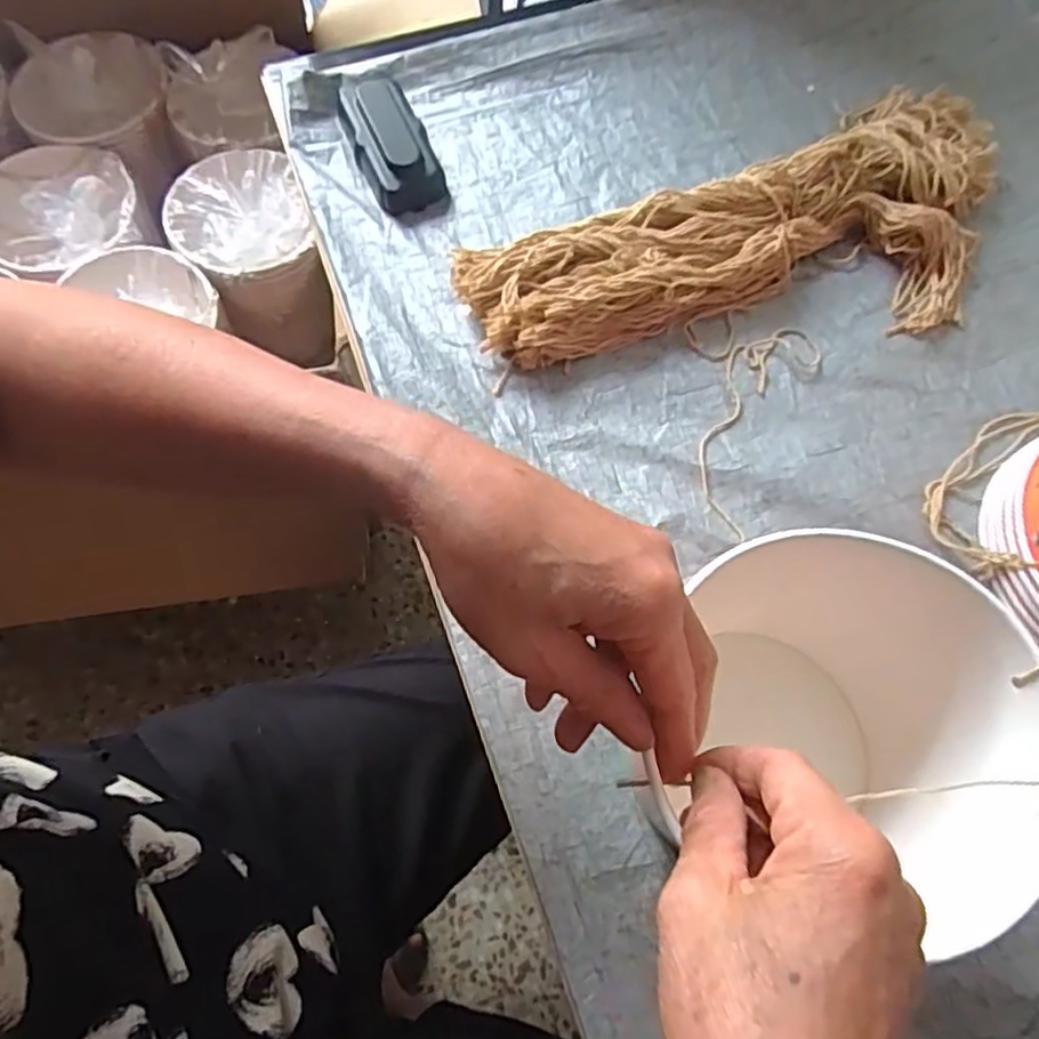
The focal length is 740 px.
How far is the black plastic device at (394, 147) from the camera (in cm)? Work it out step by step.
Endpoints: (359, 77), (422, 214)
Physical size ≈ 10.9 cm
Apparent size = √((422 − 359)² + (214 − 77)²) = 151 px
Distance from the camera = focal length × physical size / apparent size = 740 × 10.9 / 151 = 53.4 cm
